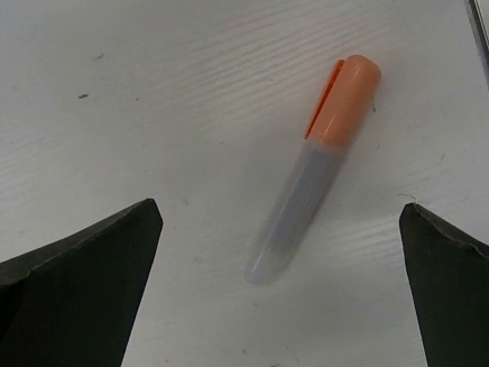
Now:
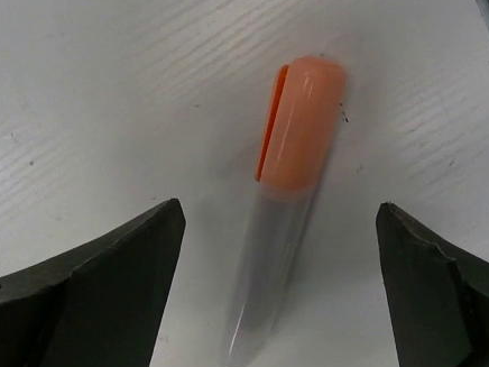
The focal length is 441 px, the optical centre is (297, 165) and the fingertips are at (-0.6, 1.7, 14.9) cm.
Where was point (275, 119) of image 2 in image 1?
[327, 96]
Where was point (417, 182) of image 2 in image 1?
[417, 166]
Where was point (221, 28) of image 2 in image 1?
[301, 29]
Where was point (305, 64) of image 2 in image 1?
[358, 60]
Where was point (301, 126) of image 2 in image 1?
[346, 102]
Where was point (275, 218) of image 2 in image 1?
[315, 165]
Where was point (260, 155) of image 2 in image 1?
[312, 117]
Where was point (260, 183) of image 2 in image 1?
[308, 139]
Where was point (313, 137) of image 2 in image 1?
[353, 111]
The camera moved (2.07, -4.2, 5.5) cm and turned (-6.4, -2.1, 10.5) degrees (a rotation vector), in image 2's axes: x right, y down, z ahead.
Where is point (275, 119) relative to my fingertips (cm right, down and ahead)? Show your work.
Same point in image 1: (327, 96)
Lens distortion: small
Without the rotation = (327, 96) rotated by (6.4, 2.1, -10.5) degrees = (326, 38)
Parallax in y = 38 - 119 = -81 px
Pixels from centre = 38 - 165 = -127 px
Depth = (focal length * move down - pixels from centre * move ahead) / parallax = (441 * (-4.2) - (-127) * 5.5) / (-81) = (-1852.2 - (-698.5)) / (-81) = -1153.7 / (-81) = 14.2 cm
Right of the camera = (x - centre x) * depth / focal length = (275 - 297) * 14.2 / 441 = -0.7 cm
Down from the camera = (y - centre y) * depth / focal length = (119 - 165) * 14.2 / 441 = -1.5 cm
From the fingertips = (right, down, depth) - fingertips = (-0.7, -1.5, 14.2) - (-0.6, 1.7, 14.9) = (-0.1, -3.2, -0.7) cm
Between the fingers? no
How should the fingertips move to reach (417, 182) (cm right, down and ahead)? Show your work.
Same point in image 1: (417, 166)
Lens distortion: small
Without the rotation = (417, 166) rotated by (6.4, 2.1, -10.5) degrees = (429, 93)
Parallax in y = 93 - 182 = -89 px
Pixels from centre = 93 - 165 = -72 px
Depth = (focal length * move down - pixels from centre * move ahead) / parallax = (441 * (-4.2) - (-72) * 5.5) / (-89) = (-1852.2 - (-396)) / (-89) = -1456.2 / (-89) = 16.4 cm
Right of the camera = (x - centre x) * depth / focal length = (417 - 297) * 16.4 / 441 = 4.5 cm
Down from the camera = (y - centre y) * depth / focal length = (182 - 165) * 16.4 / 441 = 0.6 cm
From the fingertips = (right, down, depth) - fingertips = (4.5, 0.6, 16.4) - (-0.6, 1.7, 14.9) = (5.1, -1.1, 1.5) cm
Between the fingers? no
